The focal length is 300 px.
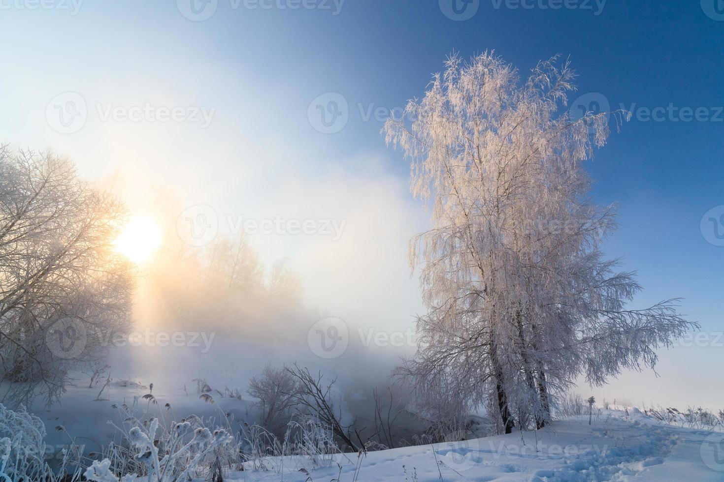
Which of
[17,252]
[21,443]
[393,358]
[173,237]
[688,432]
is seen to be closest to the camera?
[21,443]

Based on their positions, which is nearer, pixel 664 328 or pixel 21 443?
pixel 21 443

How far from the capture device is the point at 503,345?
597 cm

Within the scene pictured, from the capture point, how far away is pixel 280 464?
3.95 meters

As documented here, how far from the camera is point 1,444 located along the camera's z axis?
2461 mm

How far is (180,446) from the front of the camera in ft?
12.2

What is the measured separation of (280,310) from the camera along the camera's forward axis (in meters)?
38.3

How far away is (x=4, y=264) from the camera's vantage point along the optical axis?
8773 millimetres

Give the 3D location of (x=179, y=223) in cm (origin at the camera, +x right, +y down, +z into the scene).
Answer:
(-1534, -147, 2552)

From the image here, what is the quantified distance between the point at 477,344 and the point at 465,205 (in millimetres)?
3138

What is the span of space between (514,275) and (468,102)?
4.60 metres

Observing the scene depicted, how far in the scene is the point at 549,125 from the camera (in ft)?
23.7

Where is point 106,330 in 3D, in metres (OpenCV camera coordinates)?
(-9.48, 3.31, 11.28)

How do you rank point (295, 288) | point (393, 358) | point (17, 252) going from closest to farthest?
1. point (17, 252)
2. point (393, 358)
3. point (295, 288)

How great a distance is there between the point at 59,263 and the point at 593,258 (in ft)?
49.3

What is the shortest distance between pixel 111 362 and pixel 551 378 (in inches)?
809

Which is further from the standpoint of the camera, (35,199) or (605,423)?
(35,199)

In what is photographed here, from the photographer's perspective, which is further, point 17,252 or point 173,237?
point 173,237

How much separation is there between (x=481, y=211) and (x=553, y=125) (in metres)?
2.99

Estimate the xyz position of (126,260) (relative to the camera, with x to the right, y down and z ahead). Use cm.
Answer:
(-930, 79, 1204)

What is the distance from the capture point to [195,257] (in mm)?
27812

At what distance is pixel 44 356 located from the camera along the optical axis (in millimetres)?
9820

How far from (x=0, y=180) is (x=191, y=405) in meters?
9.69
